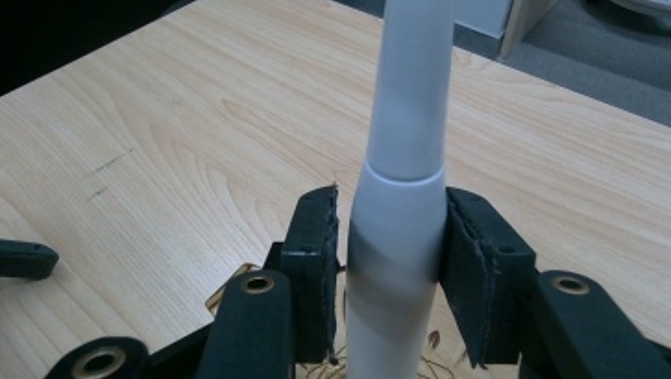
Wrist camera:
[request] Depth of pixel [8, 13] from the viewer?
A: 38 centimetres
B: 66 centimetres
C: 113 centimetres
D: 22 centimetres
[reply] C
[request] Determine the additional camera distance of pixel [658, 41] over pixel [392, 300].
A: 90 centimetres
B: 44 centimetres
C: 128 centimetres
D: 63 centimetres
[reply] C
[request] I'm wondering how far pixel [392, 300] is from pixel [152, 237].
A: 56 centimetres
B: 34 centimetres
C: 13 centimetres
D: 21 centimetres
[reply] D
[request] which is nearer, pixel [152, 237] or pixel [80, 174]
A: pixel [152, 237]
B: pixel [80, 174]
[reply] A
